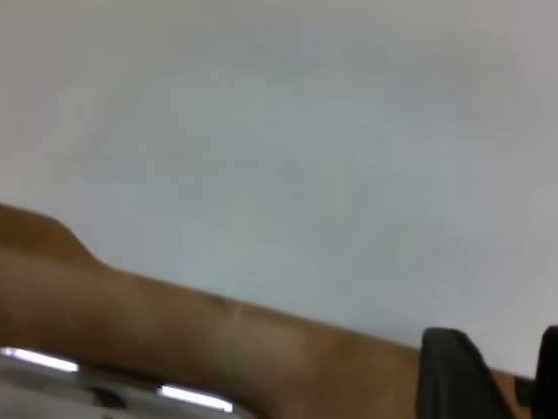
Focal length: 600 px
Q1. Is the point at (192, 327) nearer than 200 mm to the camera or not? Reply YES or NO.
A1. NO

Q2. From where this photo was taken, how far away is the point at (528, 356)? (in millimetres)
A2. 425

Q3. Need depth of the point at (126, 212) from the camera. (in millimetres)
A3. 437

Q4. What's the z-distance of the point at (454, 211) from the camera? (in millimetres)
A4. 440

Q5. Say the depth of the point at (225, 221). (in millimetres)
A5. 437

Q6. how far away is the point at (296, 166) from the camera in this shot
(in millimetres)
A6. 443

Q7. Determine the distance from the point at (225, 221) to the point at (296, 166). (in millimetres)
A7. 66

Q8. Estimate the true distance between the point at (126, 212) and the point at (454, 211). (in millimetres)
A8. 236

